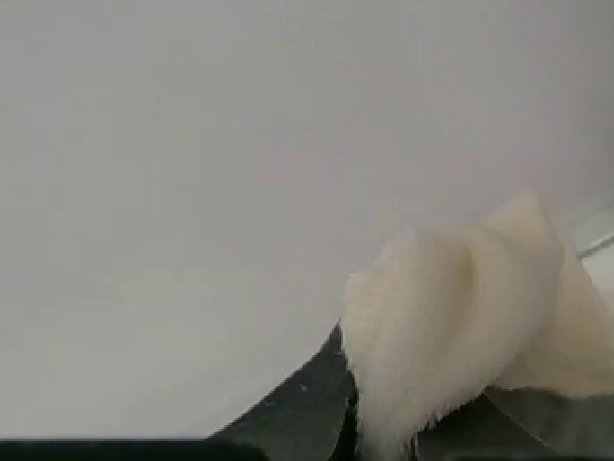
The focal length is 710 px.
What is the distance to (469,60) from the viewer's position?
1.077 feet

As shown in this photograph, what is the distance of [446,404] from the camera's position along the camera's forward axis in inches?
3.53

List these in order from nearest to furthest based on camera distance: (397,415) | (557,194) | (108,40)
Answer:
(397,415), (108,40), (557,194)

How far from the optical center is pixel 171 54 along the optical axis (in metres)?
0.295

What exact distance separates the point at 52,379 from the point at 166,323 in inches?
3.07

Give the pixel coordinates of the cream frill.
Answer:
(455,302)

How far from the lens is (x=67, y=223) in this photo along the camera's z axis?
1.150 ft

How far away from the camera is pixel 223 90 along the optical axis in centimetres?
31.2

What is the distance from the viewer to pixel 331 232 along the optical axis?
0.398m

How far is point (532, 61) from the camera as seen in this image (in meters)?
0.336

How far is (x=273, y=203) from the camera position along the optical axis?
0.371m

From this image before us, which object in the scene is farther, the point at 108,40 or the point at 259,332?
the point at 259,332

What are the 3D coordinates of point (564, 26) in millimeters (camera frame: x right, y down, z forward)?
(124, -99, 325)

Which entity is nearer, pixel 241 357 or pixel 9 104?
pixel 9 104

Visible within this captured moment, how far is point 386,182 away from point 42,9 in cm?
18.5

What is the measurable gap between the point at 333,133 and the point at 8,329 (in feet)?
0.675

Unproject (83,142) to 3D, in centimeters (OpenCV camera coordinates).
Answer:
(-9.5, -3.8, 31.8)
